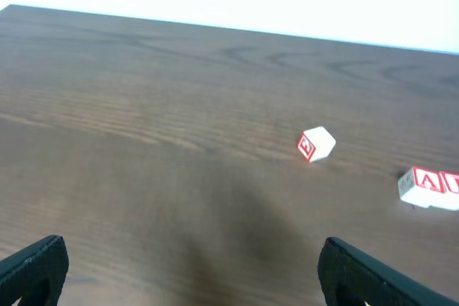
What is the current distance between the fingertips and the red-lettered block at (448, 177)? about 14.5 inches
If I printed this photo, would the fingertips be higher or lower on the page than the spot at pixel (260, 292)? higher
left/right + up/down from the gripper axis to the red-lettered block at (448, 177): 11.7 inches to the right / 3.5 inches down
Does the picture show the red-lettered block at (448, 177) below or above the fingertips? above
